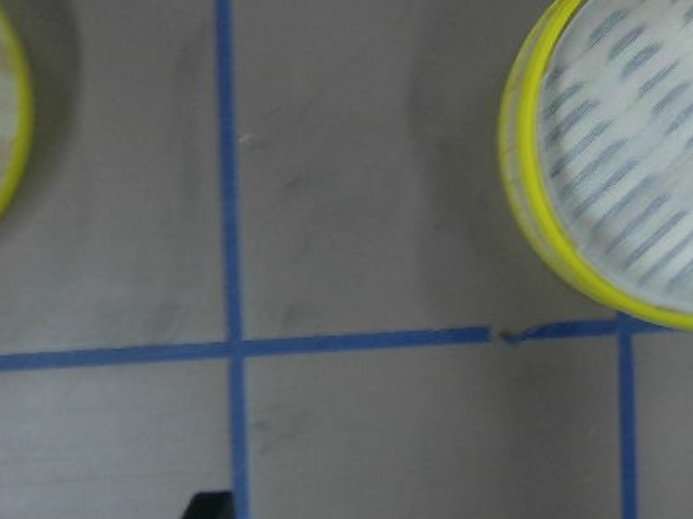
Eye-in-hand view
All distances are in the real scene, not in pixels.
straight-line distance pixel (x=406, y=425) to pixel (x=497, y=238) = 127 millimeters
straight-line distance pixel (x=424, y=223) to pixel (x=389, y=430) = 127 millimeters
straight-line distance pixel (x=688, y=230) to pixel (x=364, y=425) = 227 millimeters
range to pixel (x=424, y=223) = 462 millimeters
